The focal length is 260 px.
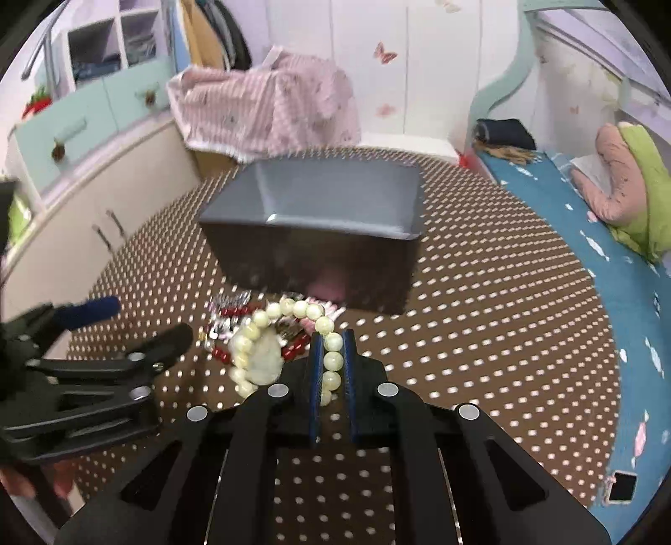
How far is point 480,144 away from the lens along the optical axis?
1.07 metres

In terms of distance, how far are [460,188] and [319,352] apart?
0.29 meters

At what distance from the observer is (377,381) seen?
0.263ft

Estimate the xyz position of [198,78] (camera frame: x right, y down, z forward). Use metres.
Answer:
(-0.531, -0.801, 0.698)

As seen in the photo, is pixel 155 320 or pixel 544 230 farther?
pixel 544 230

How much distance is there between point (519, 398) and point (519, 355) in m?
0.03

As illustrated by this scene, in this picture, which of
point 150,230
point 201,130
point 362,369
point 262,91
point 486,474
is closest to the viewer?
point 486,474

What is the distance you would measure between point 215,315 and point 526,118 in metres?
1.79

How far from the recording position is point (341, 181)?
0.699 feet

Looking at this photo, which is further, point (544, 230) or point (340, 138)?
point (340, 138)

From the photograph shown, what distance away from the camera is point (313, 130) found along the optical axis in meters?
0.89

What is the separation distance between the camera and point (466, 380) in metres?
0.14

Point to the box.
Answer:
(318, 222)

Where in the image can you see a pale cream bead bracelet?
[272, 331]

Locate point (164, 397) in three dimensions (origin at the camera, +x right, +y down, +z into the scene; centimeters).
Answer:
(-11.9, 8.5, 14.3)

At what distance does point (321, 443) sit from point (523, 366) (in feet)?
0.47

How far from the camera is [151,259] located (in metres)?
0.24

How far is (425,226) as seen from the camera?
23.9 centimetres

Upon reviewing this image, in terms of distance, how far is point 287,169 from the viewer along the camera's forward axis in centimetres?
21.7
